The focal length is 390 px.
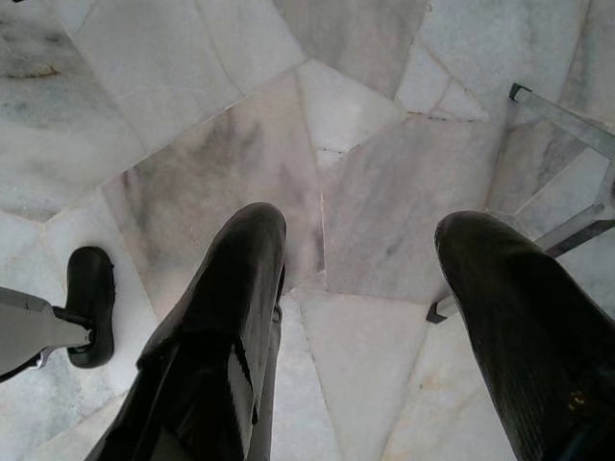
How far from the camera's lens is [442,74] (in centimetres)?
66.2

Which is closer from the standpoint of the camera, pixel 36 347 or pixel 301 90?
pixel 36 347

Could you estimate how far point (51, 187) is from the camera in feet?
2.073

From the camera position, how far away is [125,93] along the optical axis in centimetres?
63.4

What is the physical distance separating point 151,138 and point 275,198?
22.4cm

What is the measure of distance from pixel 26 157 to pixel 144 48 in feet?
0.852

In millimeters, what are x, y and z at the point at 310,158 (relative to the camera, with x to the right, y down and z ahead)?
(5, -112, 653)

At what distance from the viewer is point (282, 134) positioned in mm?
649

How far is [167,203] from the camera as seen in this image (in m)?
0.641

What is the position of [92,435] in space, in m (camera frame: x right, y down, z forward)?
(-0.354, 0.345, 0.642)

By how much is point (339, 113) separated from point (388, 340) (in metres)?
0.393

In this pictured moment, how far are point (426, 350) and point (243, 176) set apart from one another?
429 millimetres

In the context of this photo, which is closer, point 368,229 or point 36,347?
point 36,347

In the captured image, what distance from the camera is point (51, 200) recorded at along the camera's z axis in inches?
24.88

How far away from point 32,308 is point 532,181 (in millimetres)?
750

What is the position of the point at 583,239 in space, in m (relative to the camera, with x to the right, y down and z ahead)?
(0.285, 0.014, 0.403)

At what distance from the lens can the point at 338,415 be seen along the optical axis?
2.189 ft

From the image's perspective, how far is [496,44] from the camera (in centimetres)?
66.6

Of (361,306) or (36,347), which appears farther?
(361,306)

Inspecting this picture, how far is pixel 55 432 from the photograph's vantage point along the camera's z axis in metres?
0.640

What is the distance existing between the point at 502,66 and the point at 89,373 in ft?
2.827
